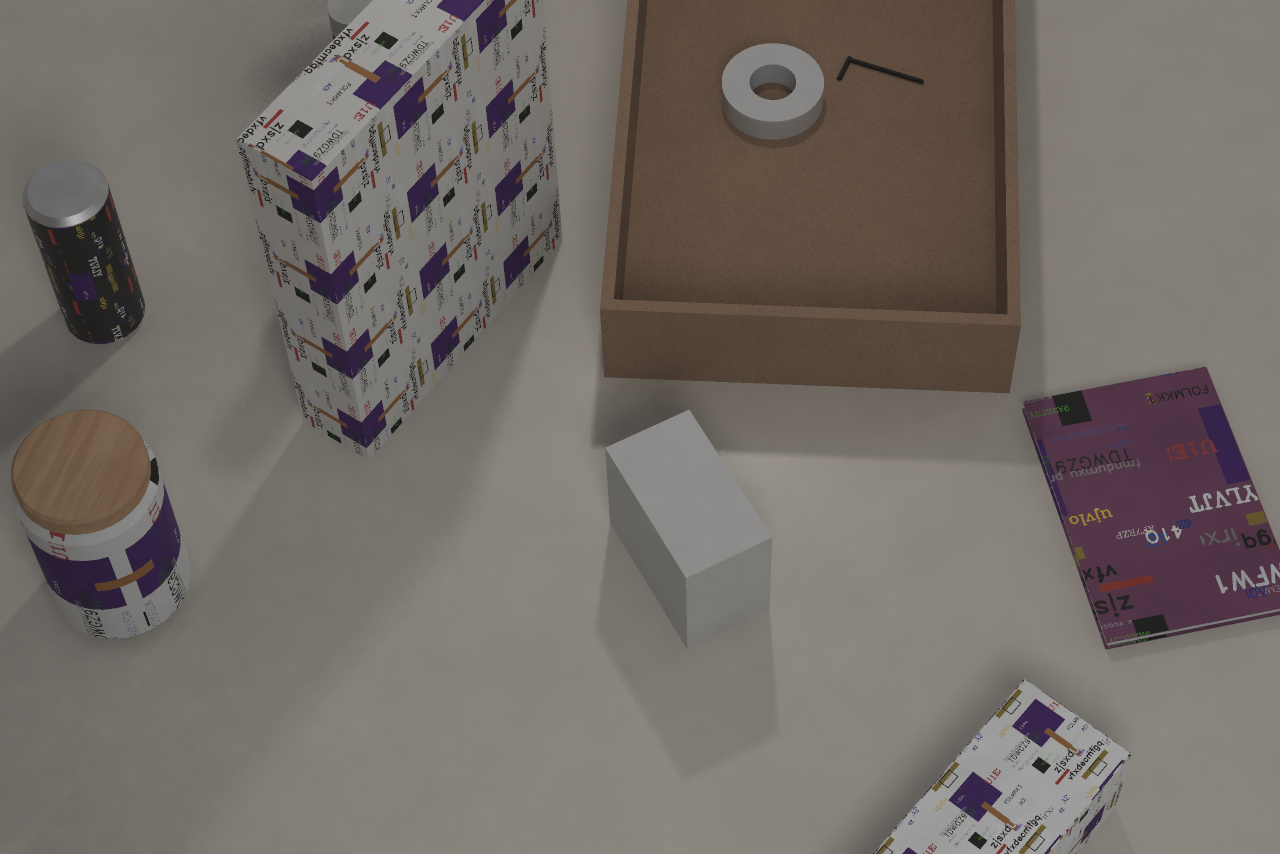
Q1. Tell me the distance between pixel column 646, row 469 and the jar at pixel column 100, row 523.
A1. 0.32 m

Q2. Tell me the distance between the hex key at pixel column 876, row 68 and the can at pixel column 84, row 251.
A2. 0.56 m

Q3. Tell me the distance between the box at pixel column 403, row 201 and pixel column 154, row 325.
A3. 0.27 m

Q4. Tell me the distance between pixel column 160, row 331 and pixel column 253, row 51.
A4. 0.24 m

